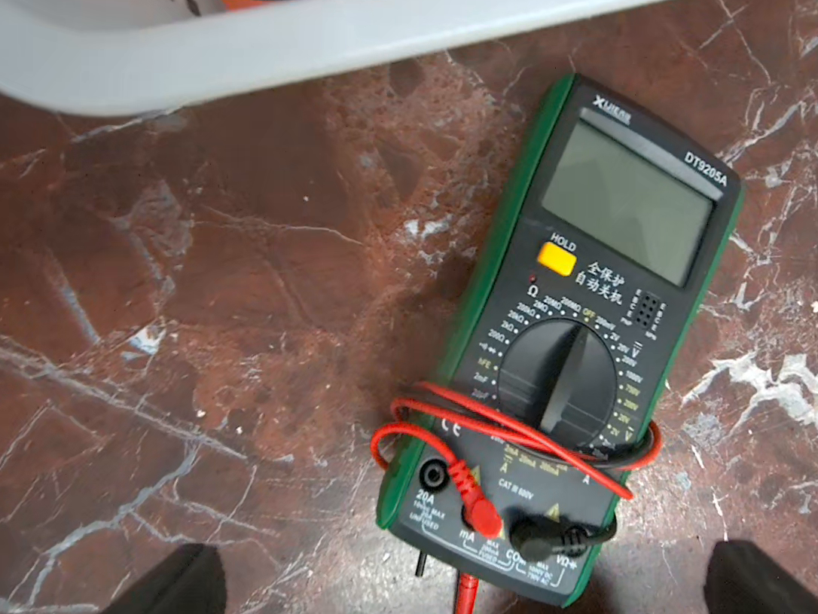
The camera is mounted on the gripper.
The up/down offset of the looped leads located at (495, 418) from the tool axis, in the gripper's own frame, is 24 mm down.
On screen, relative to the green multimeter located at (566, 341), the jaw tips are lower.
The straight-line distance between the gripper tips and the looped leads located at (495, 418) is 72 mm.
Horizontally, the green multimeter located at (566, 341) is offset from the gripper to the right.
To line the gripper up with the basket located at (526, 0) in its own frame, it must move 89 mm up.
